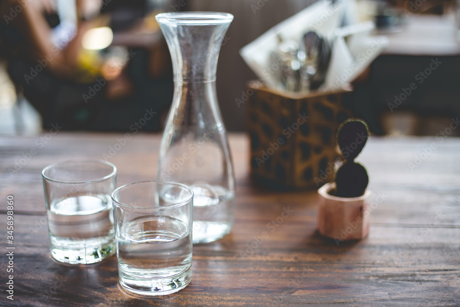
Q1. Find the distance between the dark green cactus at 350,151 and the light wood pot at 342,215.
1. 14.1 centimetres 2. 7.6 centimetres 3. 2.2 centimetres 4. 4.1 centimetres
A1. 2.

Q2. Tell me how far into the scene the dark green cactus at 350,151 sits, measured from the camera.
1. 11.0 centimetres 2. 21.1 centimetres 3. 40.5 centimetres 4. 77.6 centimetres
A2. 4.

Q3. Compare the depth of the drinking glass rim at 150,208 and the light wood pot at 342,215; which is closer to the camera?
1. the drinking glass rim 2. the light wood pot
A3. 1.

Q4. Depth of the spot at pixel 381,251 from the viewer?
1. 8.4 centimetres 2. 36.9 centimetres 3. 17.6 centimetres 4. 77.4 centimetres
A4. 4.

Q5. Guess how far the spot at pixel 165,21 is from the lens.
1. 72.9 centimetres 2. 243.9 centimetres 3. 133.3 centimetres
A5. 1.

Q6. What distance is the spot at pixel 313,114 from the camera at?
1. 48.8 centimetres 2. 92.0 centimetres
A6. 2.

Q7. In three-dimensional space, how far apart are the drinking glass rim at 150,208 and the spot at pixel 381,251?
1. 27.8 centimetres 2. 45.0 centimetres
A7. 1.

